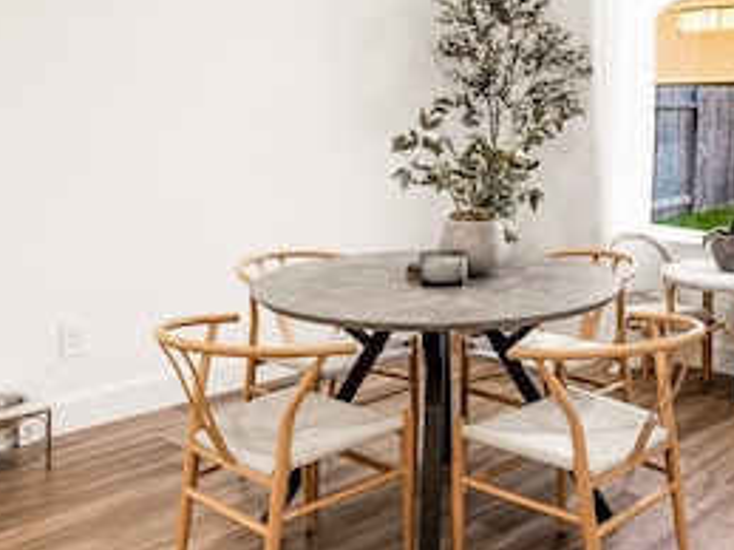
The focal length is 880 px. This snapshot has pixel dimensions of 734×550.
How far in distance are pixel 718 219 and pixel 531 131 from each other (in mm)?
1158

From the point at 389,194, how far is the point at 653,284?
1545mm

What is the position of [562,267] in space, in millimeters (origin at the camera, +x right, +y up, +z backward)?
(690, 32, -3046)

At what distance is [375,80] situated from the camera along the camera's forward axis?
191 inches

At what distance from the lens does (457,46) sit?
486cm

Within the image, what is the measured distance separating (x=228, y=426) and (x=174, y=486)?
2.87 ft

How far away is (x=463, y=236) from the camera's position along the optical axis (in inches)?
115

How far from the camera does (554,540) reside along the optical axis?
2.89 m

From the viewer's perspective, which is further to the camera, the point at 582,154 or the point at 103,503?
the point at 582,154

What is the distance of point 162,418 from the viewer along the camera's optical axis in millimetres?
4083

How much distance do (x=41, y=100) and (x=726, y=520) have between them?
303 centimetres

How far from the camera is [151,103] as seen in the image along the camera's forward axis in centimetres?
399

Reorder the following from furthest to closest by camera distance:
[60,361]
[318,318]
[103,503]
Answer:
[60,361] > [103,503] > [318,318]

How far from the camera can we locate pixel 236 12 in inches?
166

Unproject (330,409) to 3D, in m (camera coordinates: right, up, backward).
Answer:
(-0.09, -0.37, -2.65)

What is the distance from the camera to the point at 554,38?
15.6 feet

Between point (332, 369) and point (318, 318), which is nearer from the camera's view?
point (318, 318)

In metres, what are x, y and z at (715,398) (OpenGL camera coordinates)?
(1.68, -0.58, -4.19)

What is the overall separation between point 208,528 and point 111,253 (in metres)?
1.43

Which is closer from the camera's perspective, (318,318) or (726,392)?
(318,318)

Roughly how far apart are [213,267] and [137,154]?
2.19 ft

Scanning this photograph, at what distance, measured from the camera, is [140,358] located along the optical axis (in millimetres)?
4133

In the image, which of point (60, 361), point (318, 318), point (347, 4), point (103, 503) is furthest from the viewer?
point (347, 4)
